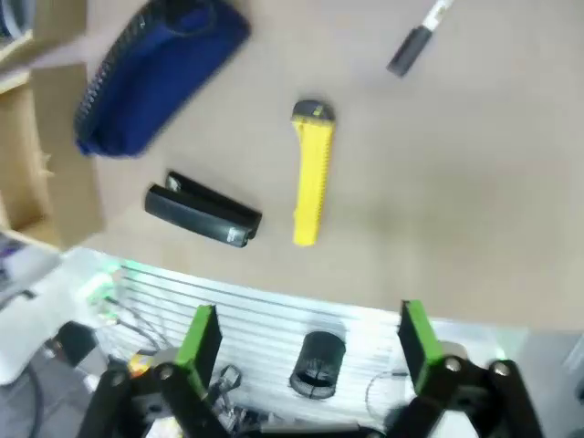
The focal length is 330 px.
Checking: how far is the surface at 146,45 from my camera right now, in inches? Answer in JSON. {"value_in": 8.2}
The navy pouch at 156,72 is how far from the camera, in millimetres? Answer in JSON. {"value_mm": 248}
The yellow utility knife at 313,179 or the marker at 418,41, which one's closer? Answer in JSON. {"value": "marker"}
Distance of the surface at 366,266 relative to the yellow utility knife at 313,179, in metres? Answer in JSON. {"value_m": 0.107}
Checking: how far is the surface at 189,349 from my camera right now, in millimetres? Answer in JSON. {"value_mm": 107}
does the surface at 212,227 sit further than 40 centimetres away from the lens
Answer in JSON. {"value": false}
